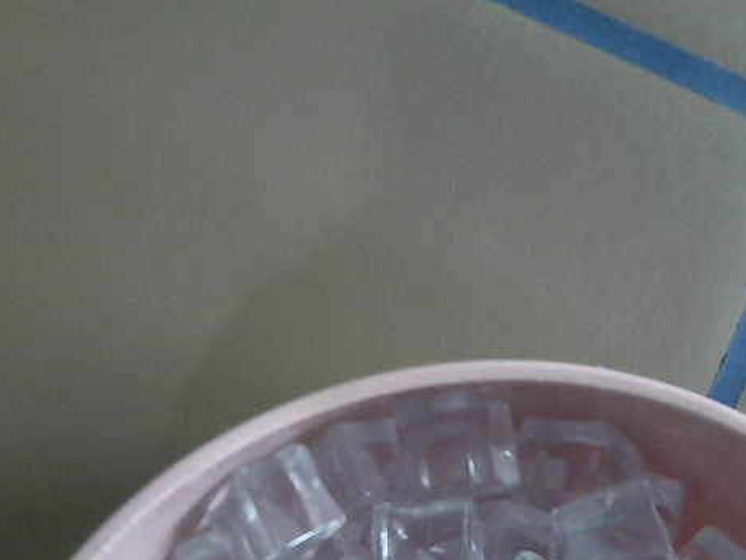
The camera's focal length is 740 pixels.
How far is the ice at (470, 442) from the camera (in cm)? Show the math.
Actual size ≈ 2.7 cm
Edges: (399, 442), (515, 442)
Size in pixels = 515 − 399 = 116 px
Depth = focal length × actual size / size in pixels = 740 × 2.7 / 116 = 17.2 cm
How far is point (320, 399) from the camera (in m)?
0.13
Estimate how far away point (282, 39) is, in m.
0.22
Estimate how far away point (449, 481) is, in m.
0.17
